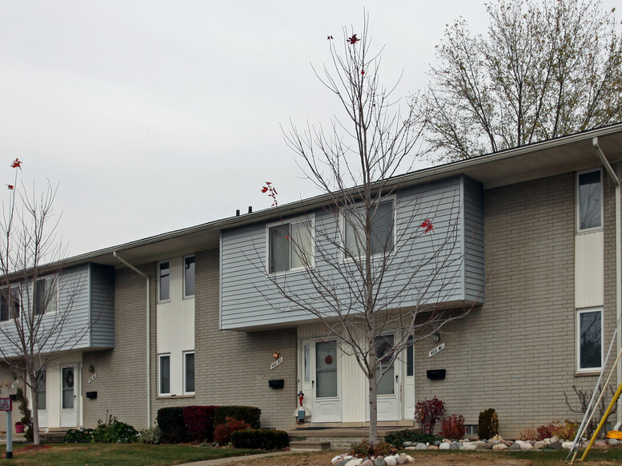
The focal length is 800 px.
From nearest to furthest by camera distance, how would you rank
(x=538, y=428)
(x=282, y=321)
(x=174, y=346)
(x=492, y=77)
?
(x=538, y=428) → (x=282, y=321) → (x=174, y=346) → (x=492, y=77)

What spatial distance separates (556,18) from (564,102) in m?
2.88

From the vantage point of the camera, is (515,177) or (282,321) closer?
(515,177)

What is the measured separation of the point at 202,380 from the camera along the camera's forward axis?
892 inches

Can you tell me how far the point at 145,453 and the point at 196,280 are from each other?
698 centimetres

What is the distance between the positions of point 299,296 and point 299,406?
3.06 metres

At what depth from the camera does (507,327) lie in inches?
631

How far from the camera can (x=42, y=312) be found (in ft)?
74.8

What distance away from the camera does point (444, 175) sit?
16.3 meters

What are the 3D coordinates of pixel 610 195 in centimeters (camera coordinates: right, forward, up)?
(575, 1518, 72)

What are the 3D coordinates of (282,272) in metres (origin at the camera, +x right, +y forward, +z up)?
(-0.70, 19.54, -0.96)

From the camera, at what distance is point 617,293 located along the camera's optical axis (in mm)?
14725

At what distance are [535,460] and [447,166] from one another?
6260 millimetres

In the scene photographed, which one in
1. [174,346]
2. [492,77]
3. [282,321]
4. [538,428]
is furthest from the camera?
[492,77]

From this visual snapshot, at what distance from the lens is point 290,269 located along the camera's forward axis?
1931cm

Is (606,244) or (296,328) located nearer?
(606,244)

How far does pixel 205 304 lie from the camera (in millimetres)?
22899

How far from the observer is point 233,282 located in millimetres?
20716

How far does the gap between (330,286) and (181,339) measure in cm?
773

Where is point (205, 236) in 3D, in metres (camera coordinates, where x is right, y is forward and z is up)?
(-2.90, 22.13, -0.12)

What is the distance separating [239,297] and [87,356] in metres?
8.76

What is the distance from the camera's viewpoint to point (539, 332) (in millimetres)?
15591

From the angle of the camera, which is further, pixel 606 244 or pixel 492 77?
pixel 492 77
